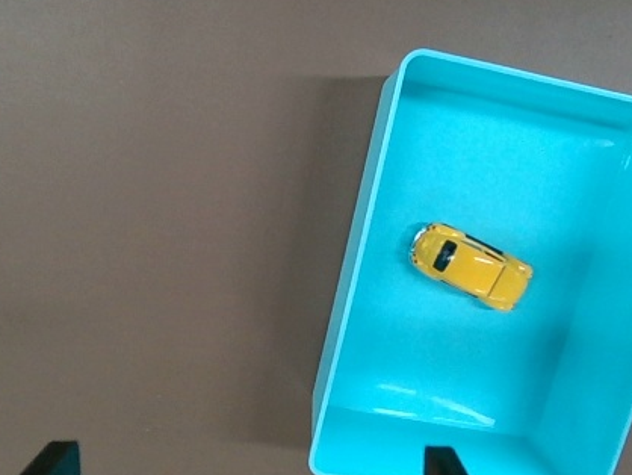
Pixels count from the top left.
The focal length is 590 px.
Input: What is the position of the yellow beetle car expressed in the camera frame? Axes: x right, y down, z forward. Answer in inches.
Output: (4.9, 0.3, 18.9)
